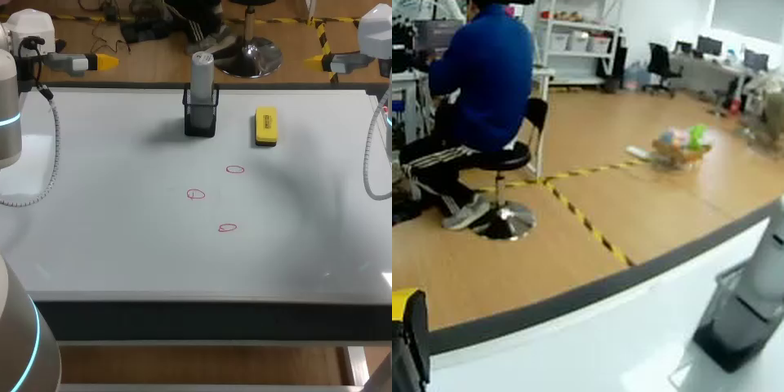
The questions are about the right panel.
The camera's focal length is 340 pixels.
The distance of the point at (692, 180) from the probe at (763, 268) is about 7.9 feet.
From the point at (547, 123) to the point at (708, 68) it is 11.2 feet.
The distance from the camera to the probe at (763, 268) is 0.9 feet.
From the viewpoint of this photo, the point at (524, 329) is 1.2 feet away.
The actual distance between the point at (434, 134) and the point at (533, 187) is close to 2.8 feet.
